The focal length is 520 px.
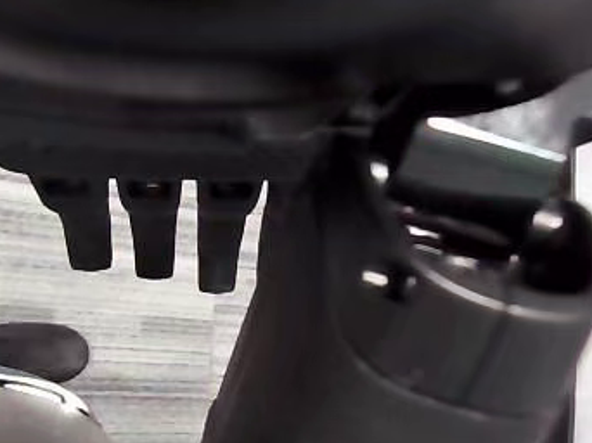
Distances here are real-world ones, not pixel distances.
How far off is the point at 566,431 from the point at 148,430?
69.1 centimetres

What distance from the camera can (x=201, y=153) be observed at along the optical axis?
63 millimetres

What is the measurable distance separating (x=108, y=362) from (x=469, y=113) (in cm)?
63.2

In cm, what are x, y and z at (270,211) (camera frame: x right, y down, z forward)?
(-0.4, -0.1, 7.9)

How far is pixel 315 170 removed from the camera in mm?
67

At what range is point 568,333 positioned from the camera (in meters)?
0.052

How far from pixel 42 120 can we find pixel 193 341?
2.099 ft

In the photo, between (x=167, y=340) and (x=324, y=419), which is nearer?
(x=324, y=419)

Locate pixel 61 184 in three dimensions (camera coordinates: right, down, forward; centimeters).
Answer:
(-4.6, -0.7, 10.0)

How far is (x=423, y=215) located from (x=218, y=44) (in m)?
0.027

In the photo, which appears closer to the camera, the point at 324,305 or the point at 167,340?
the point at 324,305

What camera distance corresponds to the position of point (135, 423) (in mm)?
615

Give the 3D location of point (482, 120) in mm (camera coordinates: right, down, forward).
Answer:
(18, -10, 58)

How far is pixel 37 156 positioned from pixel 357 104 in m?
0.044

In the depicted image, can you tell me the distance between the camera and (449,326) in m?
0.052

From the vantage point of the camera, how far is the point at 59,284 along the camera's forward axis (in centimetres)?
59.5

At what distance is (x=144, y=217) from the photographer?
14.5cm

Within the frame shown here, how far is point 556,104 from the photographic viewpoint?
58 millimetres

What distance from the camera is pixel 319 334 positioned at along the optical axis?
6.0 cm

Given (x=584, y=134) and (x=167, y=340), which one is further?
(x=167, y=340)
